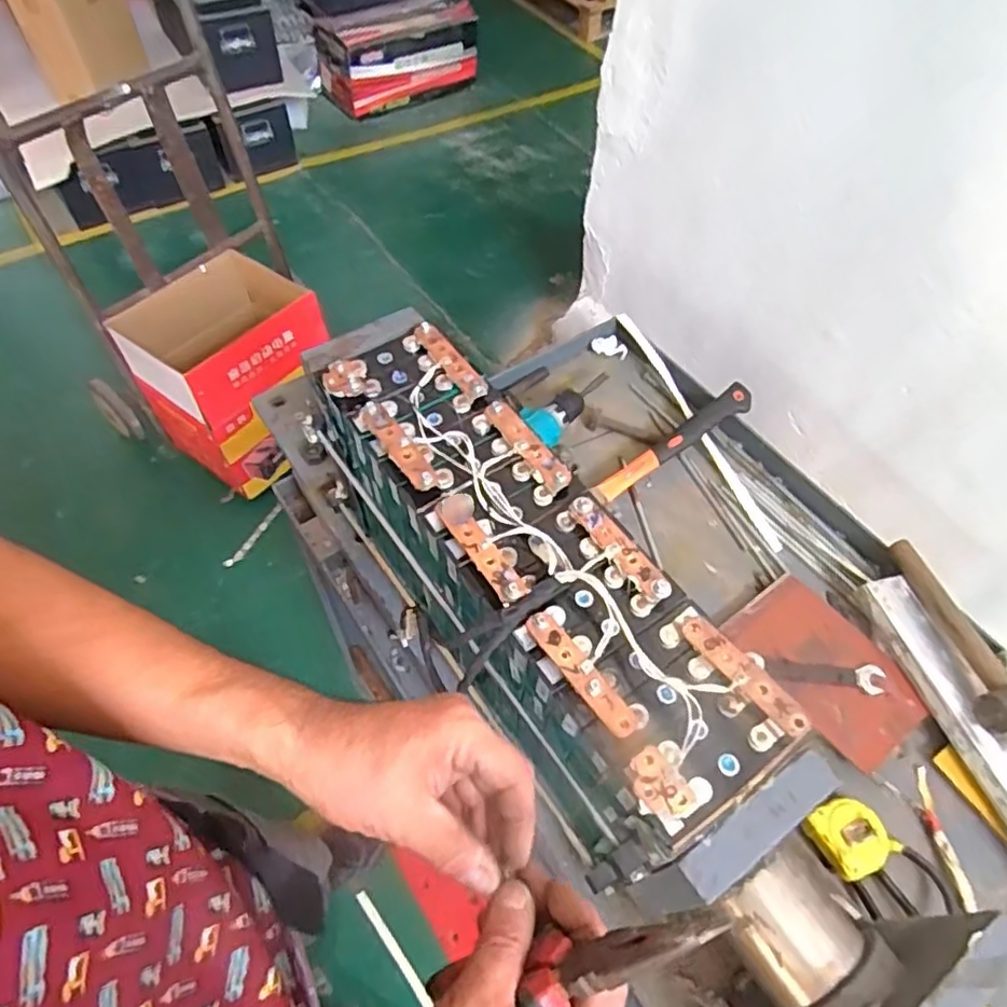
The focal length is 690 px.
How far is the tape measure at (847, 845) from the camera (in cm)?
70.7
